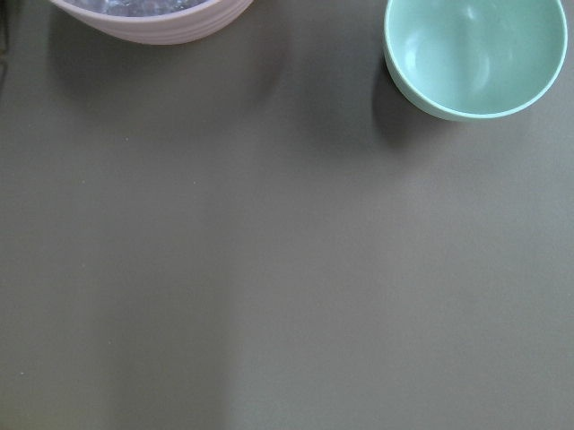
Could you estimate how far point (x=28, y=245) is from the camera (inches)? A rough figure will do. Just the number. 13
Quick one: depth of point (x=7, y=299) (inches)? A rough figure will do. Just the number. 13
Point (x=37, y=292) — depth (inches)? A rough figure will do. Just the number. 13
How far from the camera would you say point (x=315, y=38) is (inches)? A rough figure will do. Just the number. 14
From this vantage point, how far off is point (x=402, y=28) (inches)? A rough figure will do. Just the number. 13
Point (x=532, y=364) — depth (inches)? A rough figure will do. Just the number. 13
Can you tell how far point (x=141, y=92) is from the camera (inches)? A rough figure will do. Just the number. 14
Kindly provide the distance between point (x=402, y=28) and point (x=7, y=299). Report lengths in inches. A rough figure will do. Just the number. 15
